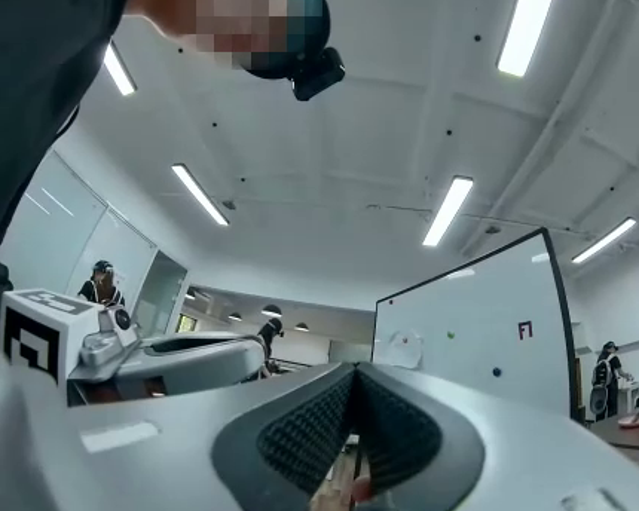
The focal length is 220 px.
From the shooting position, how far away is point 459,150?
7.318 ft

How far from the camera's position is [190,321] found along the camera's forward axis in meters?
4.986

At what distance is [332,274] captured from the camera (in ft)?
13.700

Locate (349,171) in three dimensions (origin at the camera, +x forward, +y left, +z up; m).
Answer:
(3.087, -0.418, 1.214)

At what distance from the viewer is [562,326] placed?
0.400 m

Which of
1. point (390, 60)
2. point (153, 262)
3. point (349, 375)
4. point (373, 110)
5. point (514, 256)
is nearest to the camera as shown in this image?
point (349, 375)

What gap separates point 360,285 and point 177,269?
379.4cm

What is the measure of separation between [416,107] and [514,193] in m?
1.763

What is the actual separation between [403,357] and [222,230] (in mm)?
4777

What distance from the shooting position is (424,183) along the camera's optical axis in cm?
287.8

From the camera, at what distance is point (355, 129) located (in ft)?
8.108

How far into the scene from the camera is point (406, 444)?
0.065 meters

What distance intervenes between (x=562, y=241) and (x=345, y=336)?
4608 mm

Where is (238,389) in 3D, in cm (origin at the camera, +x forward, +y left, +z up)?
(8.0, 3.3, -5.2)

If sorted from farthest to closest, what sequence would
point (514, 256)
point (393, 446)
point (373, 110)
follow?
1. point (373, 110)
2. point (514, 256)
3. point (393, 446)

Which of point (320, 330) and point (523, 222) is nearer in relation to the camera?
point (523, 222)

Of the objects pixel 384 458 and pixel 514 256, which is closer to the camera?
pixel 384 458

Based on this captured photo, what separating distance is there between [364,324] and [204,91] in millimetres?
4832

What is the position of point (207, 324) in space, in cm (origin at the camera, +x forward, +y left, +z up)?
(515.6, 272.9, -164.4)

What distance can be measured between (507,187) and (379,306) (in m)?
2.427

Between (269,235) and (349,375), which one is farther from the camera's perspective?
(269,235)

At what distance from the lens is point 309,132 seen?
2.672 m

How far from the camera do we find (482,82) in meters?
1.443
